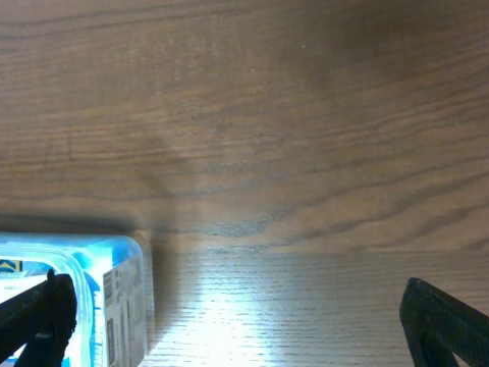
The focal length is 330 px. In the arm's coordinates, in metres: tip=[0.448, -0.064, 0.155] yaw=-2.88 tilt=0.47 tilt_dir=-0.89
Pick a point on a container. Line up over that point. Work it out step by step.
Container: at (83, 256)
Spot straight below the gripper: (281, 227)
Error right in the picture ~ -0.125 m
Error up in the picture ~ -0.016 m
Picture right, in the arm's axes = (cos(yaw), sin(yaw)) = (cos(-2.88), sin(-2.88)) = (-0.966, -0.259)
Picture up, in the arm's axes = (-sin(yaw), cos(yaw)) = (0.259, -0.966)
Move = error right * picture right + error up * picture up = -0.125 * (-0.966, -0.259) + (-0.016) * (0.259, -0.966) = (0.117, 0.048) m
New position = tip + move = (0.448, -0.064) + (0.117, 0.048) = (0.565, -0.016) m
Distance to move = sqrt(0.117**2 + 0.048**2) = 0.126 m
Lined up before moving (within 0.02 m)? 0.126 >= 0.02, so no
